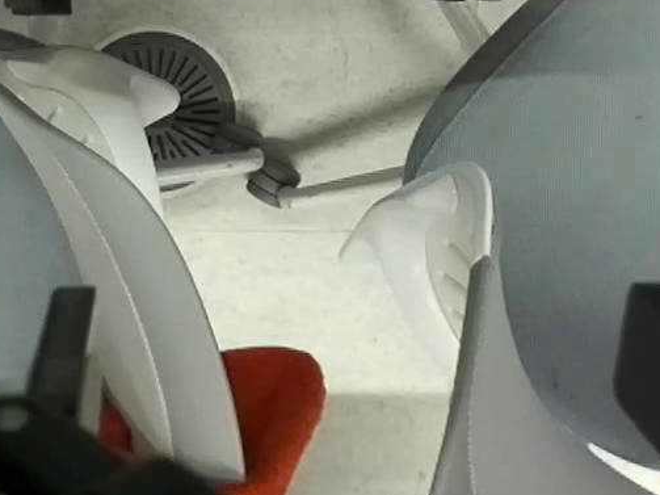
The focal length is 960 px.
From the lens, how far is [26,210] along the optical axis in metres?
0.904

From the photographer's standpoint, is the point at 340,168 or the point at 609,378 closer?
the point at 609,378

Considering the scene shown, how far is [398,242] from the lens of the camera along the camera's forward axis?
2.517 ft

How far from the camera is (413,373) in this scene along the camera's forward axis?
1479 millimetres

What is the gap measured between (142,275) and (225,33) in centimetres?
88.8

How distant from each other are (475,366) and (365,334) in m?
0.915

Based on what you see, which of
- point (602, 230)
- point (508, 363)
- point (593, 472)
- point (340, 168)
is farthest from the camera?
point (340, 168)

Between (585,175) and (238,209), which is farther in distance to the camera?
(238,209)

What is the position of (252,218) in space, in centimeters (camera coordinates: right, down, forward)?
(-11.3, -4.2, 138.7)

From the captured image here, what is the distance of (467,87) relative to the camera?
2.729ft

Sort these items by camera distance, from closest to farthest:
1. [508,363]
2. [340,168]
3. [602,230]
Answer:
[508,363], [602,230], [340,168]

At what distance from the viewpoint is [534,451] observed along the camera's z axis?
2.128ft

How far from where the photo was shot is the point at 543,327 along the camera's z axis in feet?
2.943

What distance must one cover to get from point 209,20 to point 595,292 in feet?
2.192

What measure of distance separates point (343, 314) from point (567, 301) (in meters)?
0.587

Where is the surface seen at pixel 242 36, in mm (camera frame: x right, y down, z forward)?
(-122, -290, 1309)

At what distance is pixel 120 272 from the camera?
1.552ft

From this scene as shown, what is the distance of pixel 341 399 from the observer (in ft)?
4.858

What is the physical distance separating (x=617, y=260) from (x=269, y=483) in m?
0.476

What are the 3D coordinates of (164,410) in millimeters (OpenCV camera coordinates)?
(-86, 84, 492)

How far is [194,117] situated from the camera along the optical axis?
51.46 inches

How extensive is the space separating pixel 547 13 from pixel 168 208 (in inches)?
27.78

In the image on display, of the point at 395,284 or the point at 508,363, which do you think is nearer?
the point at 508,363
